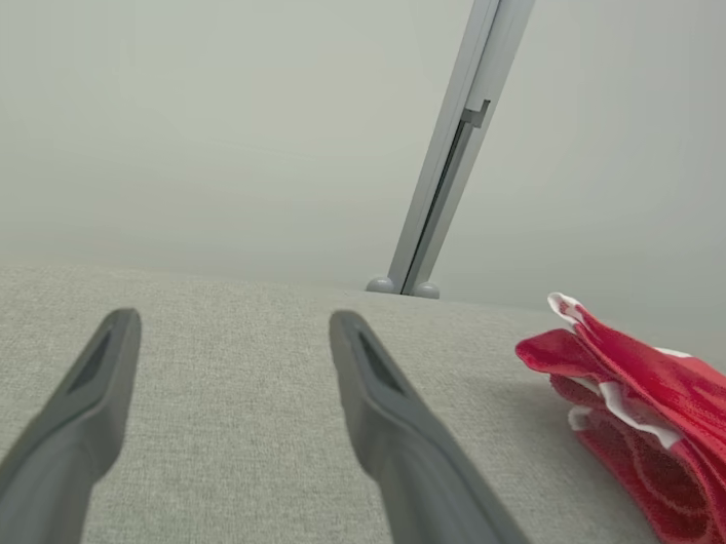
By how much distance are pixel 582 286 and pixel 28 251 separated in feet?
2.701

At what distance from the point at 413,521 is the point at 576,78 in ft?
2.402

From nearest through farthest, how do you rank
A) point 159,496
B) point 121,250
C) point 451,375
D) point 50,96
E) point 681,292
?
point 159,496 < point 451,375 < point 50,96 < point 121,250 < point 681,292

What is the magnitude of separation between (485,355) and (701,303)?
2.273 ft

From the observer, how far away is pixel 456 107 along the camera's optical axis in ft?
2.242

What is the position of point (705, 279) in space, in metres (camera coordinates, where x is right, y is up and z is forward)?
(0.517, -0.013, 0.889)

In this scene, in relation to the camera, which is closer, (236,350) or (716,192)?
(236,350)

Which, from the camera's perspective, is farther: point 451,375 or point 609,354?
point 451,375

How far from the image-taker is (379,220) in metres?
0.729

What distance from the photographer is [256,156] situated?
0.650 m

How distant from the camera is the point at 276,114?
24.93 inches

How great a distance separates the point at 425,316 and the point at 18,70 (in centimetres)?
54.9

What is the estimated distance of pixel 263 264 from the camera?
0.720 metres

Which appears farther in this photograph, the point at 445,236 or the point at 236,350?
the point at 445,236

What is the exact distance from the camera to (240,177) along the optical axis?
0.657 metres

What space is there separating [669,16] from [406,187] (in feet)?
1.179

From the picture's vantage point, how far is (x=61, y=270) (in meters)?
0.360

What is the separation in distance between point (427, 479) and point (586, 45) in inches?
28.69

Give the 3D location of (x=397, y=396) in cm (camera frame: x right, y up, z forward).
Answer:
(0.5, -2.0, 8.2)

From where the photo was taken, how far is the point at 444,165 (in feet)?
2.370

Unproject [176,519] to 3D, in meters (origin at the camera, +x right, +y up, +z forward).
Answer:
(-0.076, -0.103, 0.195)

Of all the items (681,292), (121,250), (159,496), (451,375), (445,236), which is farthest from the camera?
(681,292)

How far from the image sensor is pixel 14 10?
0.511m
